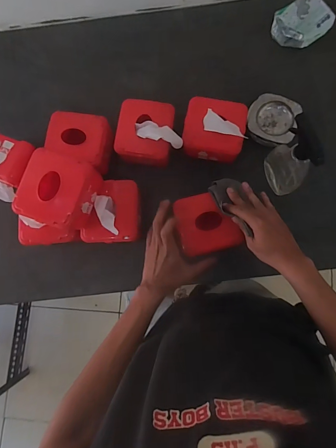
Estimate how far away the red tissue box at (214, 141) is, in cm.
64.0
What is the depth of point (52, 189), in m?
0.514
